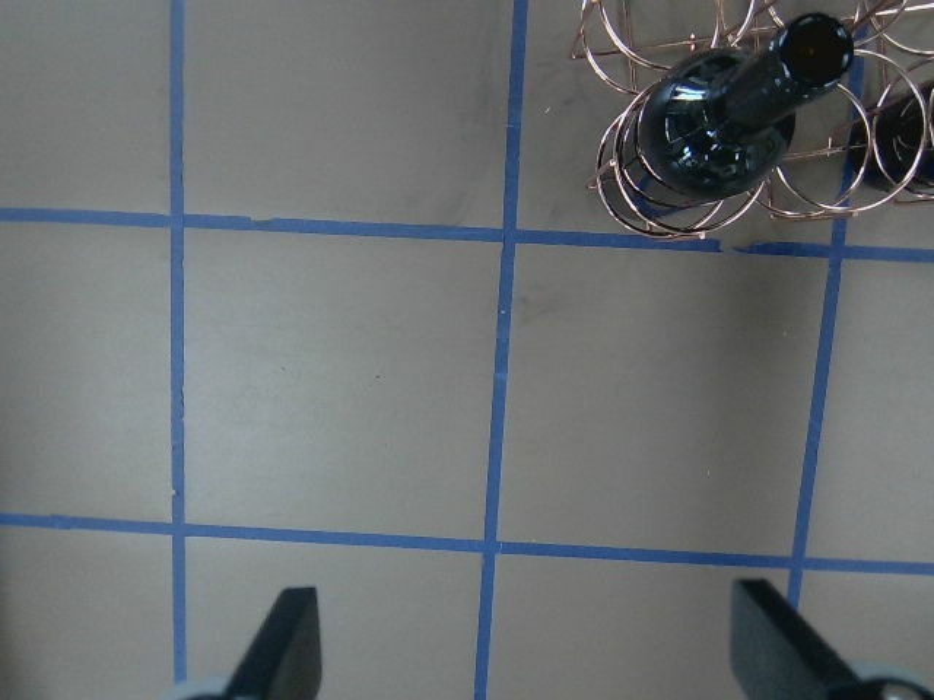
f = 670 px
> alignment move for the bottle at (x=715, y=127)? Answer in a sentence.
You point straight at the bottle at (x=715, y=127) after moving 0.098 m to the right and 0.145 m up.
